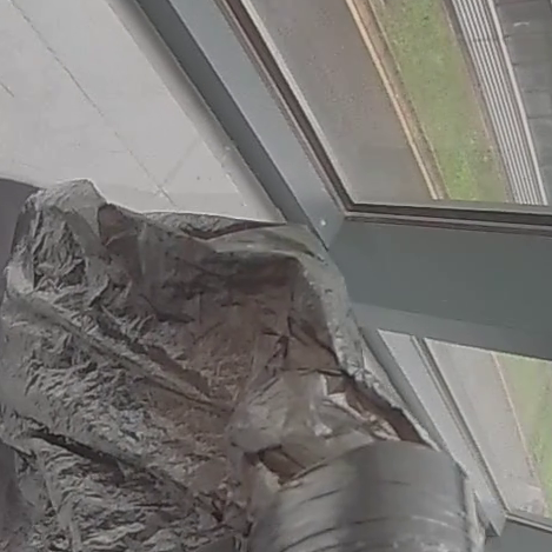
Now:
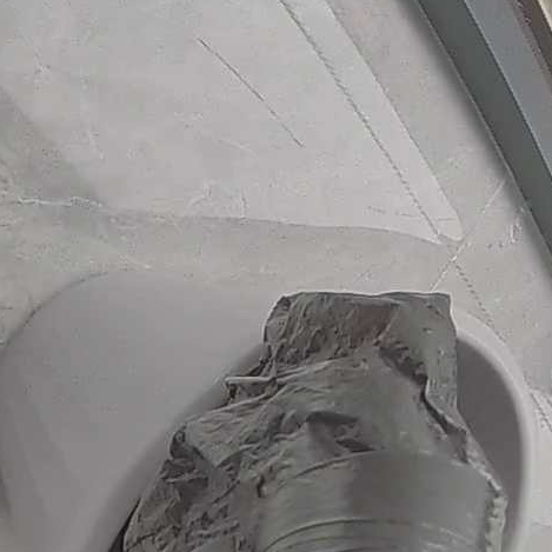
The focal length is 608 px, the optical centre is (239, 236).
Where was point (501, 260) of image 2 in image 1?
[211, 191]
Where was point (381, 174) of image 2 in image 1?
[88, 118]
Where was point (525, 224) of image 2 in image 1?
[233, 161]
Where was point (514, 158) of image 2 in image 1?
[216, 105]
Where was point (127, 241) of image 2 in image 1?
out of view
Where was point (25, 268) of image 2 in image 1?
out of view
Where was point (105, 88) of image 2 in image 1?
out of view
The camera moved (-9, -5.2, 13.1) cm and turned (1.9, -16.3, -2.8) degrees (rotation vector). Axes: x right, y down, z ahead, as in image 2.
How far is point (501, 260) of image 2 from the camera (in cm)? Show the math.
In image 1: (211, 191)
Lens distortion: too large to triangulate
Estimated depth ≈ 59.3 cm
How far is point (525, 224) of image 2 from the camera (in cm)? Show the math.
In image 1: (233, 161)
Lens distortion: too large to triangulate
Estimated depth ≈ 60.5 cm
